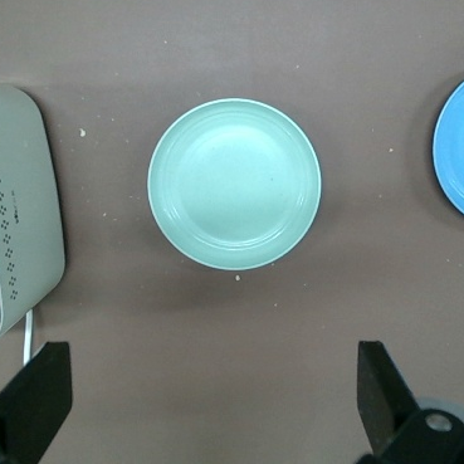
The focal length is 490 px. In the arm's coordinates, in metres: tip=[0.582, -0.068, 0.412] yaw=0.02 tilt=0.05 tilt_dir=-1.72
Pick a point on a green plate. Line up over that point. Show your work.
Green plate: at (235, 174)
Spot straight below the gripper: (240, 173)
Offset right in the picture: about -0.006 m
Offset up in the picture: about -0.001 m
Picture right, in the arm's axes = (cos(yaw), sin(yaw)) = (cos(0.02), sin(0.02)) = (1.000, 0.020)
Picture up, in the arm's axes = (-sin(yaw), cos(yaw)) = (-0.020, 1.000)
Move = offset right * picture right + offset up * picture up = -0.006 * (1.000, 0.020) + (-0.001) * (-0.020, 1.000) = (-0.006, -0.001) m
Target = tip + move = (0.582, -0.068) + (-0.006, -0.001) = (0.576, -0.069) m
Length of the move = sqrt((-0.006)^2 + (-0.001)^2) = 0.006 m
Lined up before the move (within 0.02 m)? 0.006 < 0.02, so yes
